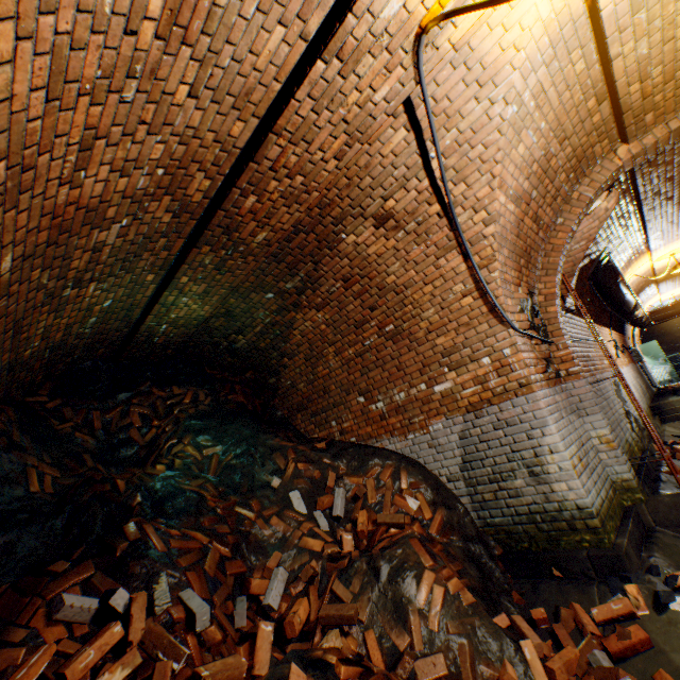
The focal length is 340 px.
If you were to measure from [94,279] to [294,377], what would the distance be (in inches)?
135

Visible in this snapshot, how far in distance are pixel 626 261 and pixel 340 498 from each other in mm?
9407

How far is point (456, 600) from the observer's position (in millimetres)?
2879

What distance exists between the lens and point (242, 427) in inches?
203

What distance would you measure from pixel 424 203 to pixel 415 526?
12.4 ft

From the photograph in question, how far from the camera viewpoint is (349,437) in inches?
221

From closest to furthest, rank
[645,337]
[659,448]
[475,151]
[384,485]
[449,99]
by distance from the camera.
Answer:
1. [449,99]
2. [475,151]
3. [384,485]
4. [659,448]
5. [645,337]

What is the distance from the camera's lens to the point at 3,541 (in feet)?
9.48

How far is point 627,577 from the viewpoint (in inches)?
120

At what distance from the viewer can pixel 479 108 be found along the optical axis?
2973 mm

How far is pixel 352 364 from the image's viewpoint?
5.36m

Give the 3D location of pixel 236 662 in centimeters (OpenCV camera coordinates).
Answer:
(-63, 196, 207)

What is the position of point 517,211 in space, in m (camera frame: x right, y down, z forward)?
(2.04, -1.47, 3.91)

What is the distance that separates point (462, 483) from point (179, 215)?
444 centimetres

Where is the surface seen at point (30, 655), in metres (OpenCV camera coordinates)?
(-1.72, 1.75, 1.88)

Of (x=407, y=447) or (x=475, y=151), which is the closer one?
(x=475, y=151)

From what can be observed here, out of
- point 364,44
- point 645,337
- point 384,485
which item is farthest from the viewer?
point 645,337

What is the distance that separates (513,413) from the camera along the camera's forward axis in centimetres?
388

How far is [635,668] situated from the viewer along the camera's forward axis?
252 cm

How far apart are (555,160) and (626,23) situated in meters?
1.27

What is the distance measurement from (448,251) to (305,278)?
75.2 inches

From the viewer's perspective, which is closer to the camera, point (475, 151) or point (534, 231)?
point (475, 151)

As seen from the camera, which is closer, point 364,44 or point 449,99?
point 364,44
